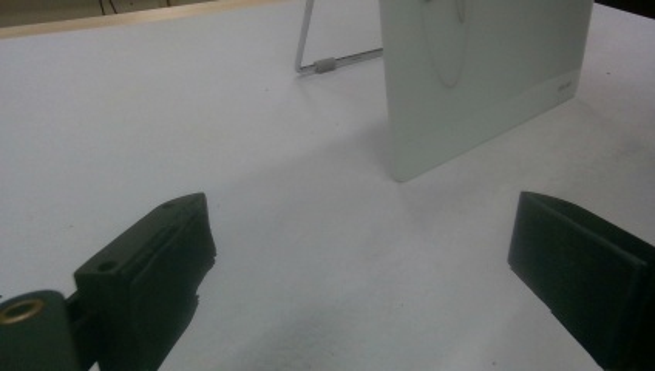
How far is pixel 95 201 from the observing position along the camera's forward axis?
7.17 inches

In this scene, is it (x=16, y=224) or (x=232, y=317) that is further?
(x=16, y=224)

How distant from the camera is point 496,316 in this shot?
0.485 feet

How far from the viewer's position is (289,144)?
0.227 m

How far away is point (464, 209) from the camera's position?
7.57 inches

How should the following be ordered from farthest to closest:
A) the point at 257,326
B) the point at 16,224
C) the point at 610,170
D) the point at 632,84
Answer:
1. the point at 632,84
2. the point at 610,170
3. the point at 16,224
4. the point at 257,326

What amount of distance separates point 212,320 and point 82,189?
0.116 m

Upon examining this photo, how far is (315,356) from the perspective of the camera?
0.132 m

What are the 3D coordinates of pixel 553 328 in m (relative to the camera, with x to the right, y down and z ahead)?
(0.099, 0.062, 0.145)

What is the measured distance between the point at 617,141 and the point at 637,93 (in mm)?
100

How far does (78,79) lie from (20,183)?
4.69 inches

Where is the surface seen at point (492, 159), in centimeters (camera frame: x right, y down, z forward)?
(11.1, -1.7, 22.6)

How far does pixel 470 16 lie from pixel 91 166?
24.0cm

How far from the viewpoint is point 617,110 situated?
0.280 m

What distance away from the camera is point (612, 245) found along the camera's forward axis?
0.060 metres

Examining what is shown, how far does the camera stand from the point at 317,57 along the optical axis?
1.056ft

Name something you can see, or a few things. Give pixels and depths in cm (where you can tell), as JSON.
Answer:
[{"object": "board", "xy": [478, 76], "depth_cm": 21.2}, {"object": "wire stand", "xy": [325, 65]}]

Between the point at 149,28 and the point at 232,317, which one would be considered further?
the point at 149,28
